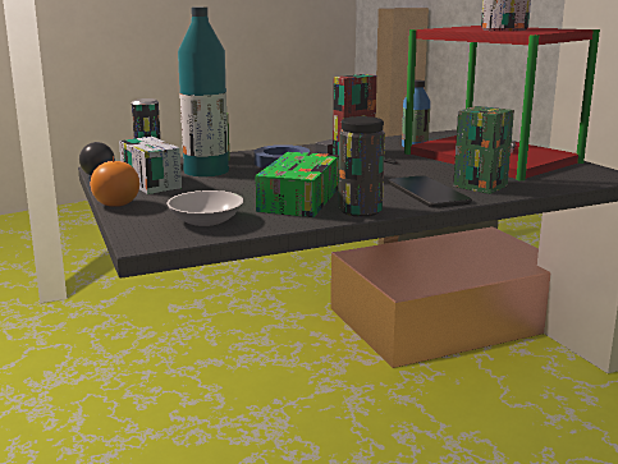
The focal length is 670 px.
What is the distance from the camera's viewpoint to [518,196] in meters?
1.155

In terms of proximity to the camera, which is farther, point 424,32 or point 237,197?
point 424,32

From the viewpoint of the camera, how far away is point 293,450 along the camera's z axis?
6.558 ft

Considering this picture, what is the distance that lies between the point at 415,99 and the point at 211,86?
18.70 inches

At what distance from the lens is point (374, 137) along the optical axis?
100.4 cm

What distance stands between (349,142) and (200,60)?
0.363 metres

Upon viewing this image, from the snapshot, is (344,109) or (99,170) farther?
(344,109)

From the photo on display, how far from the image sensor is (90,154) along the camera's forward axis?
122.9 cm

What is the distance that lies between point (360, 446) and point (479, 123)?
1203mm

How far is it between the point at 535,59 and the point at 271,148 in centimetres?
53.2

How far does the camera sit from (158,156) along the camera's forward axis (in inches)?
45.28

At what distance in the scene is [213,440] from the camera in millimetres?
2033

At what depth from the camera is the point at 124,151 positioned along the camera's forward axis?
1.211m

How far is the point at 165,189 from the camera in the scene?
3.862 feet

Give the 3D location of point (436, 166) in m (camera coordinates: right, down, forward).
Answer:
(0.251, -0.129, 1.341)

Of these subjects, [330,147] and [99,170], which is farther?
[330,147]

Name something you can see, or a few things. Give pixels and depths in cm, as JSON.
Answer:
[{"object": "phone", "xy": [430, 192], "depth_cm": 114.7}, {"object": "box", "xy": [152, 162], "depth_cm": 114.8}, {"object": "bottle", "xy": [419, 115], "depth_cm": 146.7}, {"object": "jar", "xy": [507, 0], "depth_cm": 124.4}]

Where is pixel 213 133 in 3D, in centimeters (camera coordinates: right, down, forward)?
(-17.9, -18.5, 124.6)
